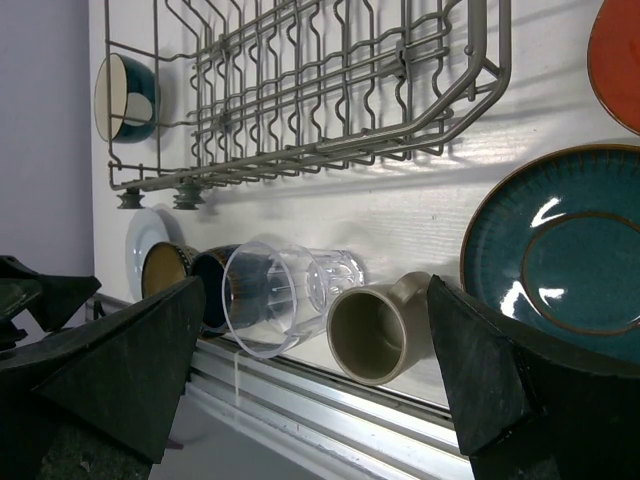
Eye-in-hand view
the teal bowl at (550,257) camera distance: 23.2 cm
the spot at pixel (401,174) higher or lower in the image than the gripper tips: Higher
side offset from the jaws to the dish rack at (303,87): Left: 1.9 cm
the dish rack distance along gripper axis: 25.5 cm
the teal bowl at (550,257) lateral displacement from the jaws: Right: 13.7 cm
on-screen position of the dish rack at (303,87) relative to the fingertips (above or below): Above
